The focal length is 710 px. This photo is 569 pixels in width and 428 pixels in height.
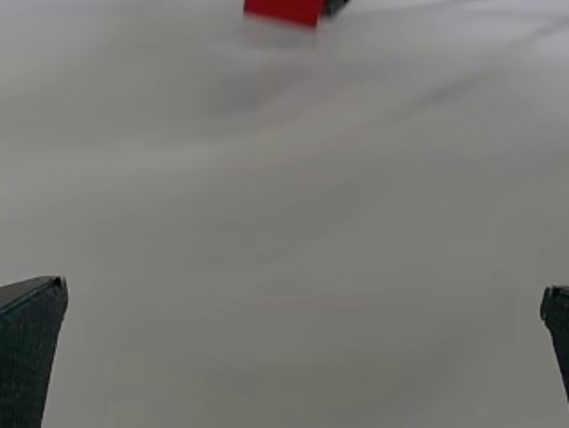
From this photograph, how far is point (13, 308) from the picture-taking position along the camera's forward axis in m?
0.081

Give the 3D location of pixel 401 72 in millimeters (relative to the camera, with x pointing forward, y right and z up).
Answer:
(335, 54, 65)

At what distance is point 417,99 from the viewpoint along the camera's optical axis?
31.7 centimetres

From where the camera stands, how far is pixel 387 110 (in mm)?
306

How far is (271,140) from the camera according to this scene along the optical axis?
0.282 meters

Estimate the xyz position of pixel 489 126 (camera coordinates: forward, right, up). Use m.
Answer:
(0.304, 0.086, 0.037)

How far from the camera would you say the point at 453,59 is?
0.351 m

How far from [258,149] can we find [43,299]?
19.0 centimetres

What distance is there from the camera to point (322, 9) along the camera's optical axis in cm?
32.0

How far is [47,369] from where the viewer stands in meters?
0.094

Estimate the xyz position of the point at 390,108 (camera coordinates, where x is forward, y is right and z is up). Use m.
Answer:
(0.308, 0.045, 0.045)

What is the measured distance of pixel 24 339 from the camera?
84 millimetres

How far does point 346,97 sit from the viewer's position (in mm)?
312
